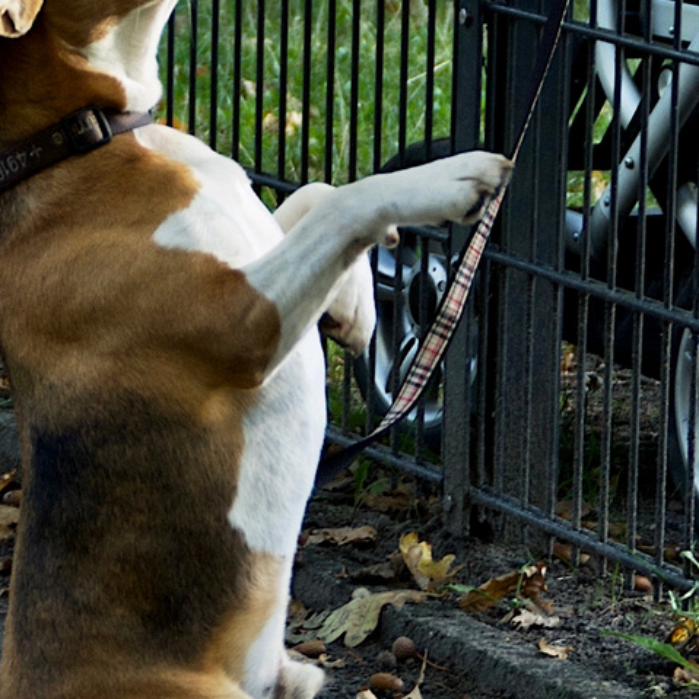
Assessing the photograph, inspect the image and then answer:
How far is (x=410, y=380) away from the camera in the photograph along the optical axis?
28.3 feet

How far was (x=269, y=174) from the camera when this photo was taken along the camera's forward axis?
463 inches

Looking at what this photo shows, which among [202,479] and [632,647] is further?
[632,647]

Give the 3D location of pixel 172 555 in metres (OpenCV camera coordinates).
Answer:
(-0.29, 0.33, 7.92)

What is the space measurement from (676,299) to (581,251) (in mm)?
472

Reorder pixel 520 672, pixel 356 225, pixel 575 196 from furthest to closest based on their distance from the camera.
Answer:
pixel 575 196, pixel 520 672, pixel 356 225

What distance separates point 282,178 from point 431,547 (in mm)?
1166

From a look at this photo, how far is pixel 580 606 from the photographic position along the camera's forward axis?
10258 mm

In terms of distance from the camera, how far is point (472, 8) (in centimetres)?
1042

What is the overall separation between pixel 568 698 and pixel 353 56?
2215mm

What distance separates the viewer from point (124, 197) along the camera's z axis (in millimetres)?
8290

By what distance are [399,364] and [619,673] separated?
1869 millimetres

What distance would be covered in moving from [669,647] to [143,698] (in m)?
2.09

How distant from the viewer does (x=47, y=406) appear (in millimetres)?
8113

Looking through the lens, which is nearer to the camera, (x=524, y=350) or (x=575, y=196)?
(x=524, y=350)

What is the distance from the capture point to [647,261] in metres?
11.0

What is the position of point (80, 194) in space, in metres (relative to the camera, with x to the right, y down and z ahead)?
(-0.46, -0.26, 8.36)

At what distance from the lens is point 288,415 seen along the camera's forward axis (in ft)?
26.8

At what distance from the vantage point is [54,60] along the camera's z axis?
8.55 metres

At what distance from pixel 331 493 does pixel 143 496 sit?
378cm

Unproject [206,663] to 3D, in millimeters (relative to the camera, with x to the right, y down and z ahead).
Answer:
(-231, 507, 7892)

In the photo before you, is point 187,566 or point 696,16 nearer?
point 187,566

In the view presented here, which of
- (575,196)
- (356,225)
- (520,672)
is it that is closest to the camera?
(356,225)
